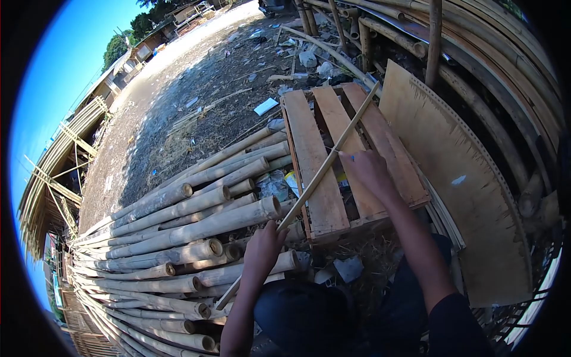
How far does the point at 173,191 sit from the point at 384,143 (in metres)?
1.159

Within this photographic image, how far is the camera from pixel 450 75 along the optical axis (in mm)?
426

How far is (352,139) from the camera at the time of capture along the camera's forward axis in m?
0.545

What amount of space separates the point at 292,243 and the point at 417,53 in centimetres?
102.8

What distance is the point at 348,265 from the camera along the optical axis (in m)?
0.645

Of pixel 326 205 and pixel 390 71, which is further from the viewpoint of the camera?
pixel 390 71

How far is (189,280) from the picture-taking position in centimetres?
55.8

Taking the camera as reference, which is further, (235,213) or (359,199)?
(235,213)

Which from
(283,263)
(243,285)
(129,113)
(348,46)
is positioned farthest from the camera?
(129,113)

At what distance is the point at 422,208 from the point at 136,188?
2.640 meters

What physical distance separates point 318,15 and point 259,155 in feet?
7.696

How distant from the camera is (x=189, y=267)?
2.540ft

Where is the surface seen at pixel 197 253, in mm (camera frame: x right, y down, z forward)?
(-387, 318, 627)

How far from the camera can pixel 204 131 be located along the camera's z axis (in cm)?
152.9

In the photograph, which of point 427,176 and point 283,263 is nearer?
point 283,263

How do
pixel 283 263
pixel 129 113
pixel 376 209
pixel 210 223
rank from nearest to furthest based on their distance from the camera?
pixel 376 209, pixel 283 263, pixel 210 223, pixel 129 113

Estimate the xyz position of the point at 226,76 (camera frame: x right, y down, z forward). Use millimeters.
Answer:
(-867, -1294, 2036)

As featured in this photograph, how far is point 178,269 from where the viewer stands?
76.3cm

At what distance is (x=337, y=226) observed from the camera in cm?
40.9

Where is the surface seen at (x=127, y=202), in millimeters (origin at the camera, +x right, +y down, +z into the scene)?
(-2070, 340, 1575)

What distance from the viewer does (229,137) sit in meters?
1.350

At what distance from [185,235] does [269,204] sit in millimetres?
441

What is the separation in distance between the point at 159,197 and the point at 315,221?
1.156 m
